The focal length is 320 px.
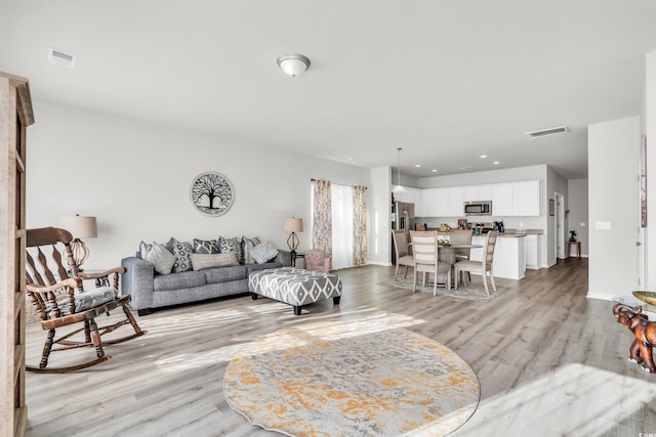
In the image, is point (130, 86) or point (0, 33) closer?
point (0, 33)

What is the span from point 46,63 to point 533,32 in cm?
423

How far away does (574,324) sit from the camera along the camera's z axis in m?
3.50

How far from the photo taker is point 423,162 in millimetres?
7566

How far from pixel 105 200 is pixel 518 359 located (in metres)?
5.14

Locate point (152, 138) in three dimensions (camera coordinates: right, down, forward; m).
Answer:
(-2.65, -1.21, 4.80)

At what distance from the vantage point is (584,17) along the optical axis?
2252 mm

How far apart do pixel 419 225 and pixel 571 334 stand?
643 cm

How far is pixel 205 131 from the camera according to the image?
5.24m

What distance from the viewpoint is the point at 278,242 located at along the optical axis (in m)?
6.38

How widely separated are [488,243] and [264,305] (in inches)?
141

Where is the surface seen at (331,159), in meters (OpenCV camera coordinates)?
(0.08, -1.38, 7.39)

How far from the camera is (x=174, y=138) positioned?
5.03 meters

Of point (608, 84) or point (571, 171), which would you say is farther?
point (571, 171)

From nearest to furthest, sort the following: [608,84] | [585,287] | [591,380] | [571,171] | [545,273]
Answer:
[591,380]
[608,84]
[585,287]
[545,273]
[571,171]

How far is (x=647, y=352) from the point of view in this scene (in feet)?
6.51

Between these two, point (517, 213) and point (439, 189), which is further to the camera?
point (439, 189)

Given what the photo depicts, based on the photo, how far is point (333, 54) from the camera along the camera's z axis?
2.79 meters

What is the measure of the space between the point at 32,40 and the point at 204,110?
1803 millimetres

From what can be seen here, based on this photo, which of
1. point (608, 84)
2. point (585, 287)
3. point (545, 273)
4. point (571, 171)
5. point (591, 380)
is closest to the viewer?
point (591, 380)

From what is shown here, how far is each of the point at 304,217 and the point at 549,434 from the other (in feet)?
18.3

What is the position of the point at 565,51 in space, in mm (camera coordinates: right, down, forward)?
(2025, -1426, 2711)

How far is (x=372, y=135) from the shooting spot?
541cm
